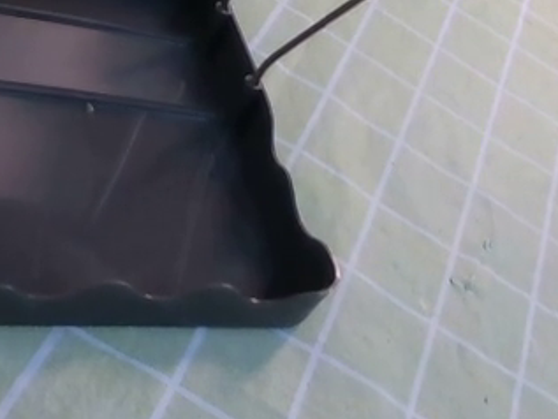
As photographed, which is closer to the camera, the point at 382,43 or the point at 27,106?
the point at 27,106

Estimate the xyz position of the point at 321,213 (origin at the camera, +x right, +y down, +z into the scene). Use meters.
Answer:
(0.017, 0.002, 0.438)

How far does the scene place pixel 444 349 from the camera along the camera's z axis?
41.5 centimetres

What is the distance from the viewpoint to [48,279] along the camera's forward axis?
358 mm

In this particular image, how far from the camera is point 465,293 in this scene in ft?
1.45

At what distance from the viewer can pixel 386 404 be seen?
38.3cm

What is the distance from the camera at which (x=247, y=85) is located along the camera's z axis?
446mm

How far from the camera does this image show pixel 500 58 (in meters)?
0.59

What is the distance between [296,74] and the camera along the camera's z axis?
1.635ft

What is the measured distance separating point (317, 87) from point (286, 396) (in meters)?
0.18

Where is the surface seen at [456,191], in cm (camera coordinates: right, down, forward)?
(8.1, -0.8, 49.0)

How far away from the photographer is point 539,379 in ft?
1.41

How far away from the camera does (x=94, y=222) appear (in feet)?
1.27

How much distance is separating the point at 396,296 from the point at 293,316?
0.201 ft

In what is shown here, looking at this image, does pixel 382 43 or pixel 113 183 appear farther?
pixel 382 43

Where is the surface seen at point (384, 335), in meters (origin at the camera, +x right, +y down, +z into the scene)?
(0.040, 0.048, 0.405)

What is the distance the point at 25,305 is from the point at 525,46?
384mm

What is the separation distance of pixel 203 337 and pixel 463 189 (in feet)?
0.58

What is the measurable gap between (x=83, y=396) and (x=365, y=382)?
0.11 metres

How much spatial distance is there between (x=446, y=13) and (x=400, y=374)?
0.27 meters
